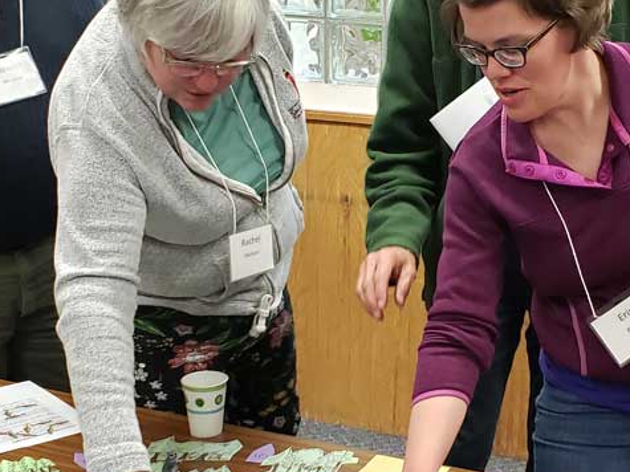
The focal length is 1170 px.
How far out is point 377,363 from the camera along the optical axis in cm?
351

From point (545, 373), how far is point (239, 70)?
25.3 inches

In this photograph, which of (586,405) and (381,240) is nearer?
(586,405)

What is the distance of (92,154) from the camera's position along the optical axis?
1.69 m

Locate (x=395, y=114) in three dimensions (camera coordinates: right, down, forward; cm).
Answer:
(16, -23, 224)

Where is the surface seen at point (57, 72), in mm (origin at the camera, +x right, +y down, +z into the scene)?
(-496, -318, 2365)

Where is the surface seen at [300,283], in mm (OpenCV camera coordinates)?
(-41, 143, 3568)

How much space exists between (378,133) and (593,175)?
28.2 inches

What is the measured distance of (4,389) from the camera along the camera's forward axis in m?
2.09

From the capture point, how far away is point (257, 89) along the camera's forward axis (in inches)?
76.1

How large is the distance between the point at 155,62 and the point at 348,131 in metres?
1.69

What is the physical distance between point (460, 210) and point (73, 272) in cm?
54

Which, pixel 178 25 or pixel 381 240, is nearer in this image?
pixel 178 25

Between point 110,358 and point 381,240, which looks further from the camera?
point 381,240

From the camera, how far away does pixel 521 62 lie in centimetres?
153

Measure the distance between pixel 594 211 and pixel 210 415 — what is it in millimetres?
673

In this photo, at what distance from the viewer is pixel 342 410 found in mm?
3620

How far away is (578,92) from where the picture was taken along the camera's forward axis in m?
1.60

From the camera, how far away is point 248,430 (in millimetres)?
1877

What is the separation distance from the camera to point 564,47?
61.1 inches

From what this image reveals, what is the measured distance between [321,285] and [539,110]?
2.01 meters
